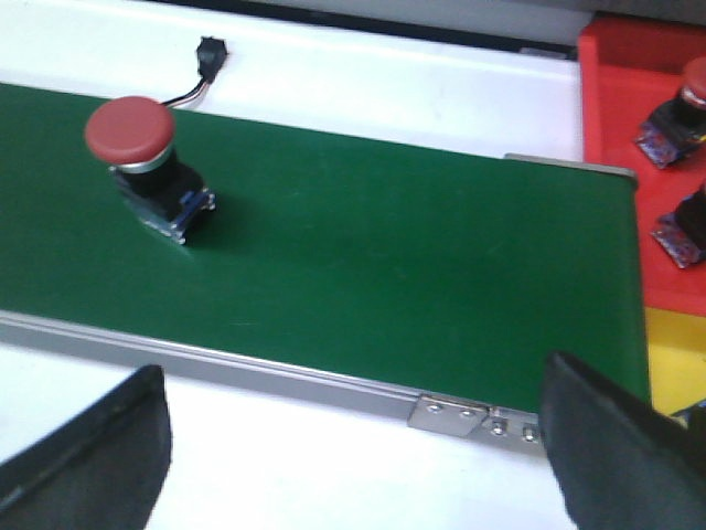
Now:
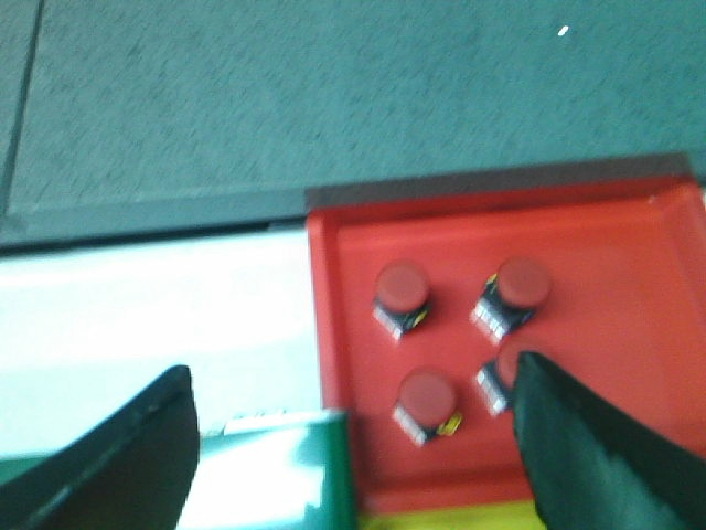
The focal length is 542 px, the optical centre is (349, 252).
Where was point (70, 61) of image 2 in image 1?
out of view
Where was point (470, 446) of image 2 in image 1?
out of view
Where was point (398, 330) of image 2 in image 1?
[671, 154]
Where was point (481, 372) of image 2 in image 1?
out of view
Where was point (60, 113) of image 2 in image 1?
out of view
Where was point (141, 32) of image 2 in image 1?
out of view
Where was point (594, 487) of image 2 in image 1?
on the gripper
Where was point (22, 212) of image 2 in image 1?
out of view
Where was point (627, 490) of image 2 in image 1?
on the gripper
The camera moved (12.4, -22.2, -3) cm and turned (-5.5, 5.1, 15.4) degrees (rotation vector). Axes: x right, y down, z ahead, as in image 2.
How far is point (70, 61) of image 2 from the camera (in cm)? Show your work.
Same point in image 1: out of view, so can't triangulate
Estimated depth ≈ 44.9 cm
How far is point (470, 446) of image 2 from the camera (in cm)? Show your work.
Same point in image 1: out of view, so can't triangulate
Estimated depth ≈ 40.6 cm
